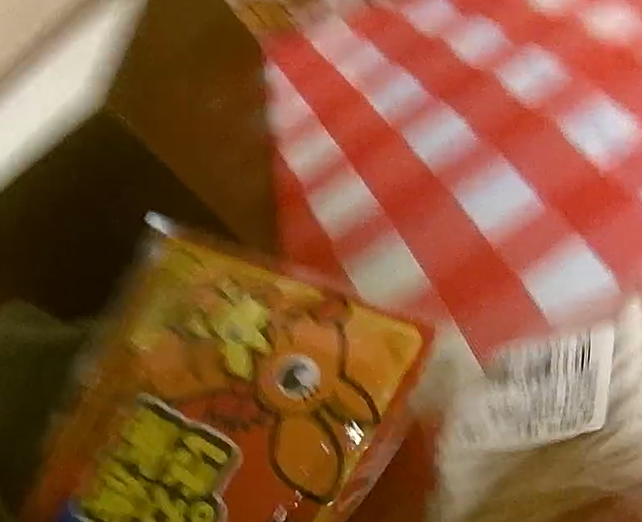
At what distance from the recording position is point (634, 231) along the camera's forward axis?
0.199m

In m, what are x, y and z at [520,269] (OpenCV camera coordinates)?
(0.072, 0.000, 0.218)

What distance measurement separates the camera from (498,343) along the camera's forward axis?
8.01 inches

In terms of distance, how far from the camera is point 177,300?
7.90 inches

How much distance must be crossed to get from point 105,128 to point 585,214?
0.576 ft

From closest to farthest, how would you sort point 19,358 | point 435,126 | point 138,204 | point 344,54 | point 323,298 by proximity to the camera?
point 323,298
point 19,358
point 138,204
point 435,126
point 344,54

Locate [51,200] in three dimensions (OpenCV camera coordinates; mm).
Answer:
(-106, -28, 231)

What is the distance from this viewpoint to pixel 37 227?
240 millimetres

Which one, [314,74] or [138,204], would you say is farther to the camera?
[314,74]

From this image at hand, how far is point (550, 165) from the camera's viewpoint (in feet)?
0.782

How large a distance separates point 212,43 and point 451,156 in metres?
0.166

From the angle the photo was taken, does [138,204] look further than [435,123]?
No

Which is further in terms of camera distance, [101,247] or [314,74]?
[314,74]

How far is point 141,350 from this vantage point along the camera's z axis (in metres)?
0.195

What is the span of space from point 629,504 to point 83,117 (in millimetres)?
207

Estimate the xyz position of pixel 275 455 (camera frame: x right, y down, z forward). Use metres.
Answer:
(-0.012, 0.053, 0.164)

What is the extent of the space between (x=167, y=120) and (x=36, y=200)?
62 millimetres

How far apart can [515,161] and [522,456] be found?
14.2 centimetres

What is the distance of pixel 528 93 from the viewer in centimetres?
27.0

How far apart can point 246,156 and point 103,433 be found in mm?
170

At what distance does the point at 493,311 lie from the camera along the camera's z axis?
0.213m

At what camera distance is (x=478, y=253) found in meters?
0.232

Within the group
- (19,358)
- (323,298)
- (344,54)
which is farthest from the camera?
(344,54)
